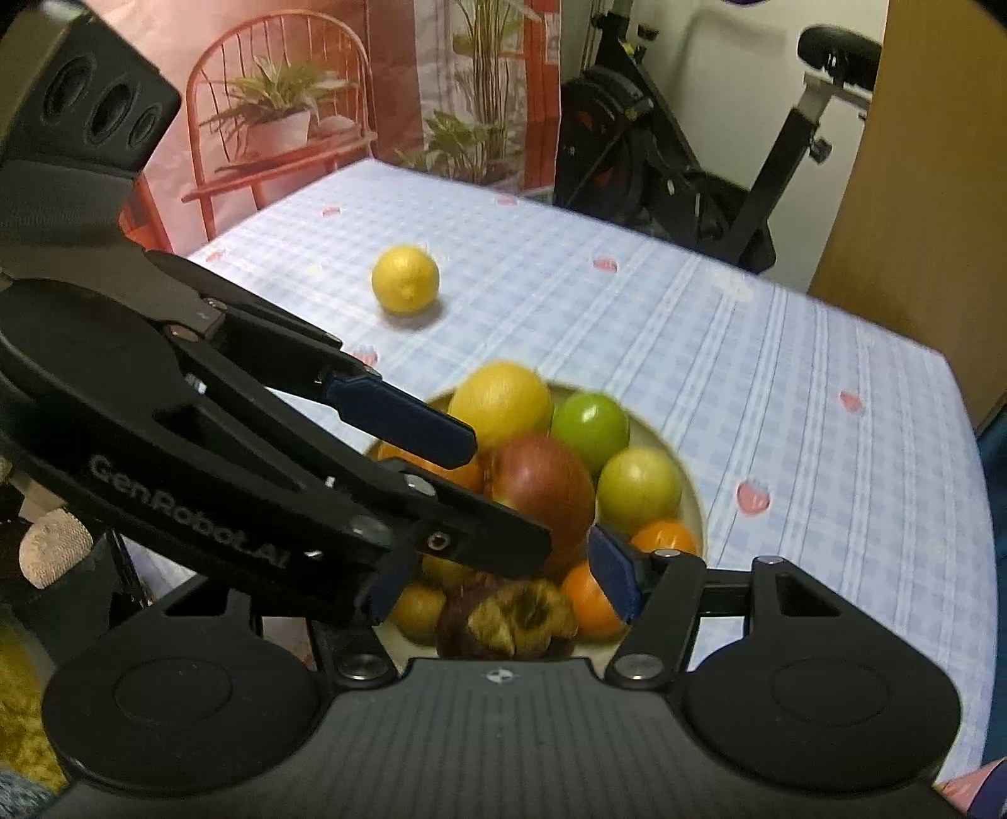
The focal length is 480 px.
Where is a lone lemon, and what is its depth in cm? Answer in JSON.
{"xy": [405, 279], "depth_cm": 32.4}
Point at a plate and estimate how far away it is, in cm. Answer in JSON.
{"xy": [690, 498], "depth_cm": 21.9}
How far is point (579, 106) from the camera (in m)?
1.024
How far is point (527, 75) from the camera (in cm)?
89.9
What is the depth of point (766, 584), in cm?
7.4
